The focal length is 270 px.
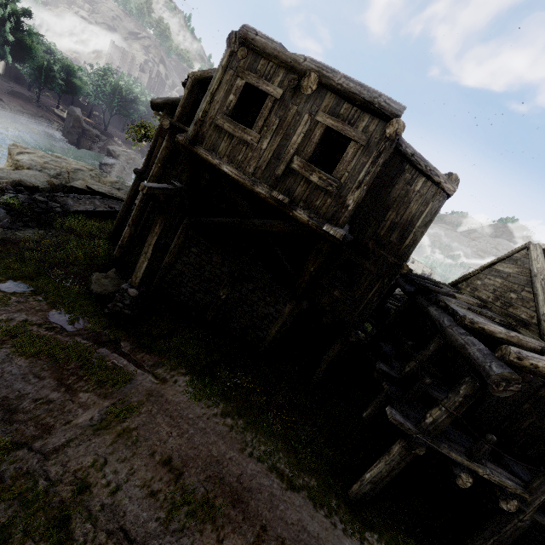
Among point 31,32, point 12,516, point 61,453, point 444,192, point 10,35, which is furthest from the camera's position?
point 31,32

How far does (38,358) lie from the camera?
625 centimetres

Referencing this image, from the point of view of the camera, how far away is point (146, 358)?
7.70m

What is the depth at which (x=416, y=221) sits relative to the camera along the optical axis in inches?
331

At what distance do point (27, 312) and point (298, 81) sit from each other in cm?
910

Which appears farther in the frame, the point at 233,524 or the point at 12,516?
the point at 233,524

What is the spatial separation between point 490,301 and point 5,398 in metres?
15.5

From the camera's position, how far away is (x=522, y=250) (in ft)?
37.0

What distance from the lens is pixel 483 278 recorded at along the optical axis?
42.4 feet

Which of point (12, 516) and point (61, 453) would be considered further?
point (61, 453)

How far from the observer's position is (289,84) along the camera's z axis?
21.2 feet

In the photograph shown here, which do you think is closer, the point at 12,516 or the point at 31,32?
the point at 12,516

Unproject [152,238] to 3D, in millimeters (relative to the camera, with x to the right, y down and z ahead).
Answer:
(-3519, -1014, 8016)

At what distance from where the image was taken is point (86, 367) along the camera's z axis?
658 centimetres

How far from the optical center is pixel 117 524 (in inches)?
173

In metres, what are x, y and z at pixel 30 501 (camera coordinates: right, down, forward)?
(-3.73, 3.52, 4.20)

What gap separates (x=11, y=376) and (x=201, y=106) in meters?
7.55

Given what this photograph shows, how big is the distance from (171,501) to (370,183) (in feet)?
25.5

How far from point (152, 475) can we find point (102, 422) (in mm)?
1506

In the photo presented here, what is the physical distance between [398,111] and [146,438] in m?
8.95

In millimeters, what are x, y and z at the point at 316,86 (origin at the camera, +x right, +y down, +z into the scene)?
(1024, -4345, 6363)

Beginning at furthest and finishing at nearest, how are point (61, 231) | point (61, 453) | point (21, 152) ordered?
point (21, 152)
point (61, 231)
point (61, 453)

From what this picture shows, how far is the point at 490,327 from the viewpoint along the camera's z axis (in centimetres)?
788
